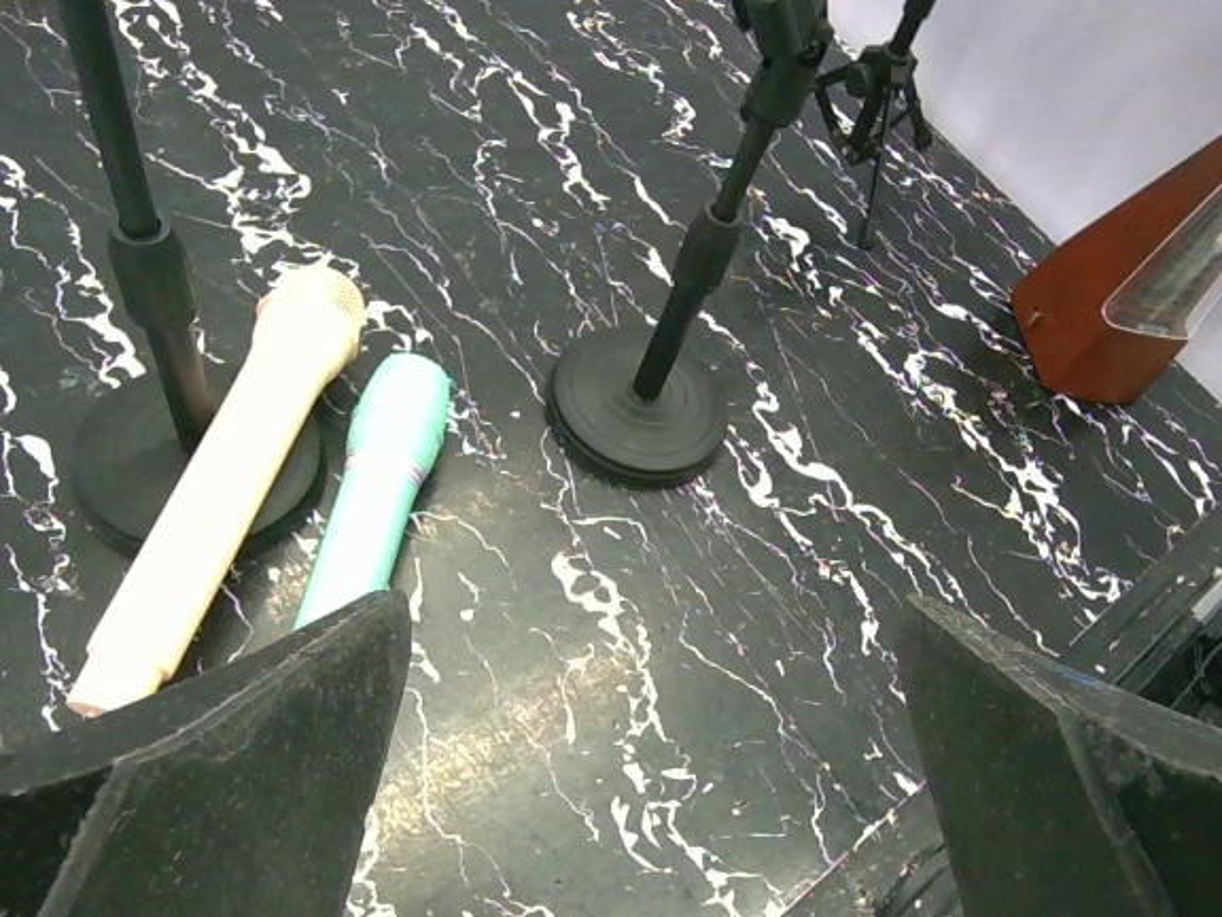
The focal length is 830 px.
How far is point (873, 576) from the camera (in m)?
0.488
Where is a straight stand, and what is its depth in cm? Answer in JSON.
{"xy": [160, 317], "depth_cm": 30.5}
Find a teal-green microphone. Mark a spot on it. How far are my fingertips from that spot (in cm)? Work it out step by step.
Where the fingertips would meet: pixel (652, 616), depth ≈ 14.9 cm
Teal-green microphone: pixel (378, 497), depth ≈ 38.3 cm
Forward = object depth - fingertip depth = 38.3 - 14.9 = 23.4 cm
Right of the fingertips ≈ -12.9 cm
Down from the fingertips ≈ -2.6 cm
Total distance = sqrt(forward^2 + right^2 + down^2) = sqrt(23.4^2 + (-12.9)^2 + (-2.6)^2) = 26.8 cm
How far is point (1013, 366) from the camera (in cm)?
62.9
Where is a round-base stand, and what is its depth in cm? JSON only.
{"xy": [679, 317], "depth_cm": 42.3}
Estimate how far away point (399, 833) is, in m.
0.346
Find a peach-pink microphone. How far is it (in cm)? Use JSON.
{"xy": [213, 487], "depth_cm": 34.8}
